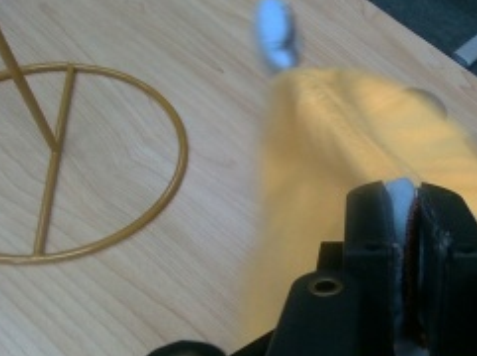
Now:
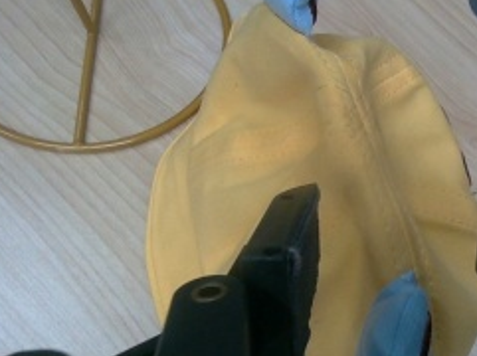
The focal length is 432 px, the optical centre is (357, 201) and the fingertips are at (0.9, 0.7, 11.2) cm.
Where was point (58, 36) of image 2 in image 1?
[22, 156]
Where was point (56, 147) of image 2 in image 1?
[14, 259]
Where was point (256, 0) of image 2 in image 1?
[210, 115]
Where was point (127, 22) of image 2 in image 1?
[90, 140]
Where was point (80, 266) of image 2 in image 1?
out of view
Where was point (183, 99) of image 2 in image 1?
[141, 206]
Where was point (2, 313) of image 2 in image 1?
out of view
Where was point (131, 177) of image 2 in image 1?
[90, 283]
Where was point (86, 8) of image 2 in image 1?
[51, 130]
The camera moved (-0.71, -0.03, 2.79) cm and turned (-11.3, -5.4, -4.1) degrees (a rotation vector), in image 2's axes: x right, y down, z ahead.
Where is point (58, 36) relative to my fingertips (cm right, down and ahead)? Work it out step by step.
Match in image 1: (22, 156)
Lens distortion: small
Without the rotation = (22, 156) rotated by (11.3, 5.4, 4.1) degrees = (77, 51)
Shift in x = 77 - 58 = 19 px
Pixels from centre = 77 - 357 = -280 px
Depth = (focal length * move right - pixels from centre * move ahead) / shift = (432 * (-0.71) - (-280) * 2.79) / 19 = (-306.72 - (-781.2)) / 19 = 474.48 / 19 = 25.0 cm
Right of the camera ≈ -17.6 cm
Down from the camera ≈ -9.6 cm
Offset = (right, down, depth) - fingertips = (-17.6, -9.6, 25.0) - (0.9, 0.7, 11.2) = (-18.5, -10.3, 13.8) cm
Would closing now pinch that exact spot? no
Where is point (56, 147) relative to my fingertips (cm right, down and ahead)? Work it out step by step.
Match in image 1: (14, 259)
Lens distortion: small
Without the rotation = (14, 259) rotated by (11.3, 5.4, 4.1) degrees = (76, 151)
Shift in x = 76 - 56 = 20 px
Pixels from centre = 76 - 357 = -281 px
Depth = (focal length * move right - pixels from centre * move ahead) / shift = (432 * (-0.71) - (-281) * 2.79) / 20 = (-306.72 - (-783.99)) / 20 = 477.27 / 20 = 23.9 cm
Right of the camera = (x - centre x) * depth / focal length = (56 - 357) * 23.9 / 432 = -16.7 cm
Down from the camera = (y - centre y) * depth / focal length = (147 - 201) * 23.9 / 432 = -3.0 cm
Offset = (right, down, depth) - fingertips = (-16.7, -3.0, 23.9) - (0.9, 0.7, 11.2) = (-17.6, -3.7, 12.7) cm
Would closing now pinch that exact spot? no
